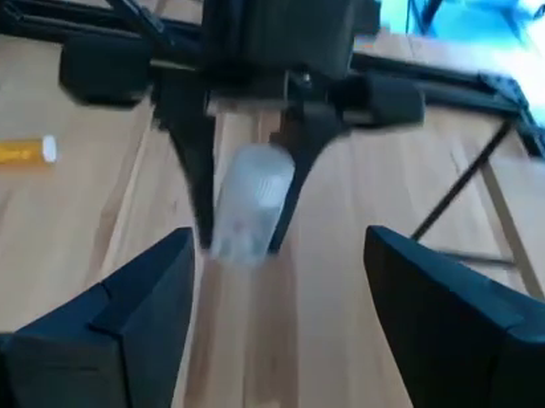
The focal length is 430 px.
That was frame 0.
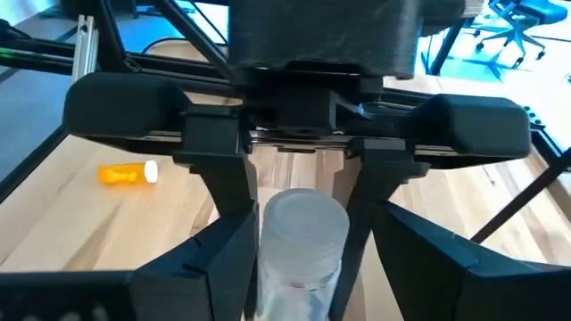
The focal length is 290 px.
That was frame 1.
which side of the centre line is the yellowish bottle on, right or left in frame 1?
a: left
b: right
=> a
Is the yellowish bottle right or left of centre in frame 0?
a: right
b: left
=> b
